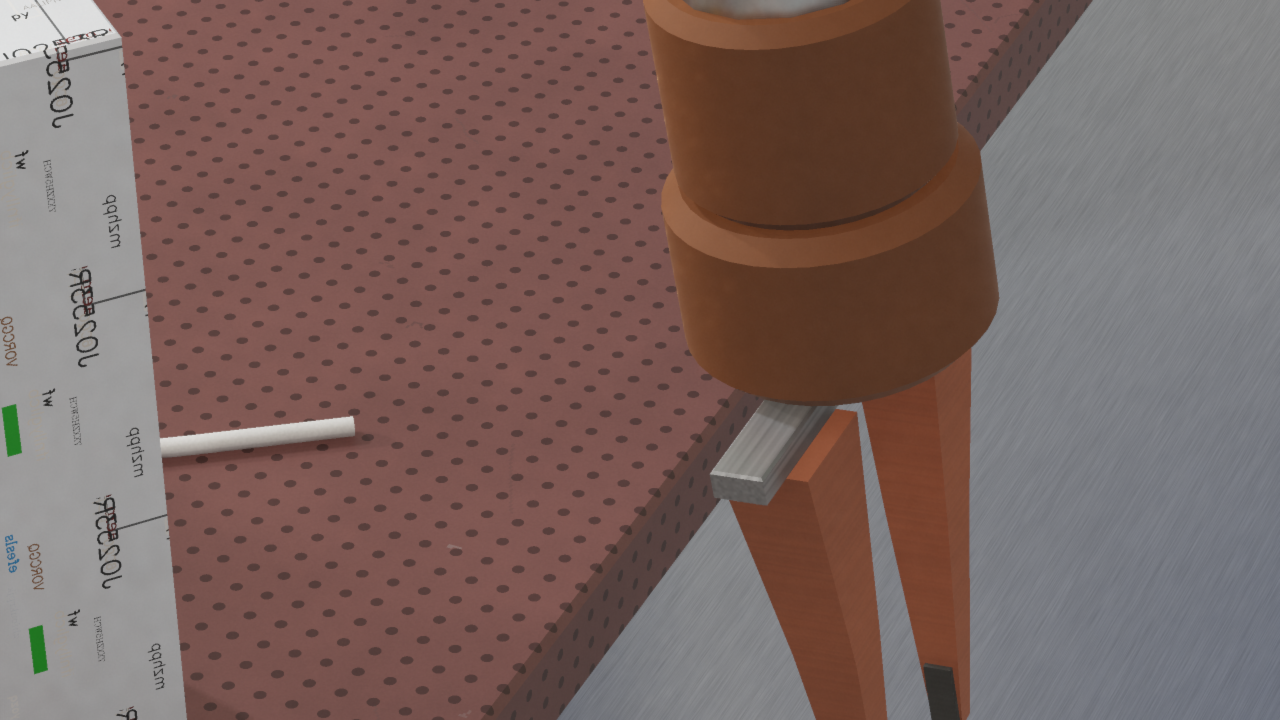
Find the distance between the spot at pixel (950, 18) and the camera. (in cm)
Answer: 122.7 centimetres
What distance separates the spot at pixel (502, 299) from the camera? (in cm)
Answer: 110.6 centimetres
Which is further off, the spot at pixel (974, 593) or the spot at pixel (428, 295)?
Answer: the spot at pixel (974, 593)
What distance separates the spot at pixel (858, 717) from the camera? (in cm)
Answer: 76.6 centimetres
Need depth of the spot at pixel (476, 295) from the camera. (in cm)
Answer: 110.8 centimetres
Report the depth value at the spot at pixel (956, 606). (in cm)
Answer: 80.0 centimetres
